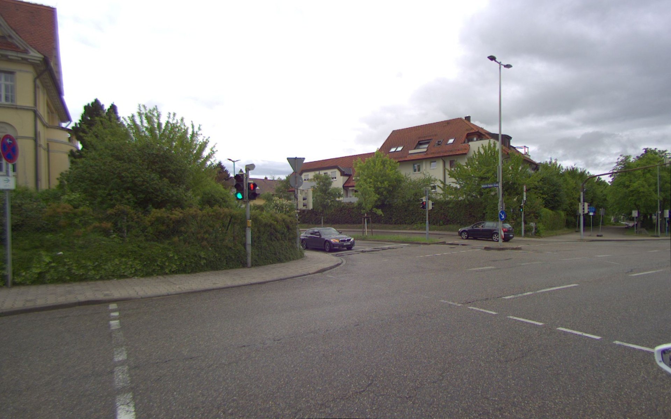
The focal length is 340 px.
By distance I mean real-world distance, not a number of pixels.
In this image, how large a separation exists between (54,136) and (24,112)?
15.4 feet

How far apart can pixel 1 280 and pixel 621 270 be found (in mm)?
15693

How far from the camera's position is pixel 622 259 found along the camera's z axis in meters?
13.1

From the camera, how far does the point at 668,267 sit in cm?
1086

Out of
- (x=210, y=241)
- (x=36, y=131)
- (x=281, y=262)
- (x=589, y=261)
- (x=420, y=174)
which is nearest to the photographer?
(x=210, y=241)

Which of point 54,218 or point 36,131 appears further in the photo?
point 36,131

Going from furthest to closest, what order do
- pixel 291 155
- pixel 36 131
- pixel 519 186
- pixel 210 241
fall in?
1. pixel 519 186
2. pixel 36 131
3. pixel 291 155
4. pixel 210 241

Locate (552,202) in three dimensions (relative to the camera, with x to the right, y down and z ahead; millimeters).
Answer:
(25027, -1065, 40269)

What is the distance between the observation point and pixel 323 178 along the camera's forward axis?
32129mm

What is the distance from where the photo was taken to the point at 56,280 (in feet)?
25.0

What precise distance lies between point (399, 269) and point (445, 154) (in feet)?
117

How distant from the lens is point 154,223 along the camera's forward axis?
30.8ft

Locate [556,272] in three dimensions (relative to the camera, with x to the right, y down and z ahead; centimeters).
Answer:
(617, 165, 972)

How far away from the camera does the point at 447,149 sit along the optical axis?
42.3 meters

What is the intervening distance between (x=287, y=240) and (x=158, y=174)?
524 cm

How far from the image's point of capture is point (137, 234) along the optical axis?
905 centimetres

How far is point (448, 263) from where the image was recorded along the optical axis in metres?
12.0

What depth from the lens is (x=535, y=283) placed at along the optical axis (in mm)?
8196

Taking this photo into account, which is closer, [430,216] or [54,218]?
[54,218]

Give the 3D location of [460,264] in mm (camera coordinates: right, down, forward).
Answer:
(4212, 1736, 11811)

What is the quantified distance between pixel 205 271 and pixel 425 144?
4293cm

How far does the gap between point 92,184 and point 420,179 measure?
35278 mm

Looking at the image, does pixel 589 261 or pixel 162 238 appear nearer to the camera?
pixel 162 238
